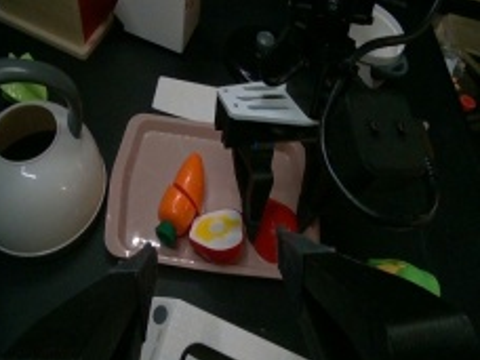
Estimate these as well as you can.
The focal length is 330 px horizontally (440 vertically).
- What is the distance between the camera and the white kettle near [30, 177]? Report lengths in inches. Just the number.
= 10.5
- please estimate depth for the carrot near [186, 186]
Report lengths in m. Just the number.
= 0.318
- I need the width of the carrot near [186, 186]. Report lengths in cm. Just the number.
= 3.4
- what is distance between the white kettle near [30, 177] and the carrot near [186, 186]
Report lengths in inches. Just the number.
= 5.3
